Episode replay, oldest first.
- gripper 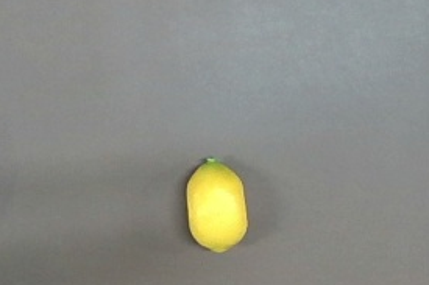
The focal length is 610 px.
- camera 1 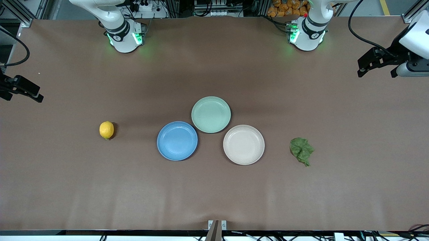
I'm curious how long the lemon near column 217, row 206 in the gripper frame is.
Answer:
Roughly 9.1 centimeters.
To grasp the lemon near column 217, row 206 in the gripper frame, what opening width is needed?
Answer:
Roughly 5.8 centimeters.
